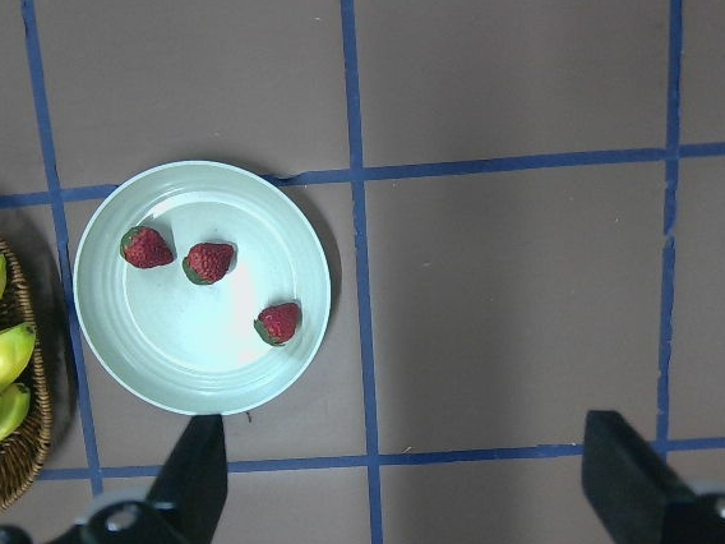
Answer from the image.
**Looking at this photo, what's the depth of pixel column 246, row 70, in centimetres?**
44.8 cm

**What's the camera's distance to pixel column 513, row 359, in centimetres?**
47.9 cm

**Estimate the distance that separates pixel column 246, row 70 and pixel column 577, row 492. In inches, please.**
17.0 in

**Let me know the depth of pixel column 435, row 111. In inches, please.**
17.7 in

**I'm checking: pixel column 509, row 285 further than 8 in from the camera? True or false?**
True

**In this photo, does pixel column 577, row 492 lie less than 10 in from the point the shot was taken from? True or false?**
False

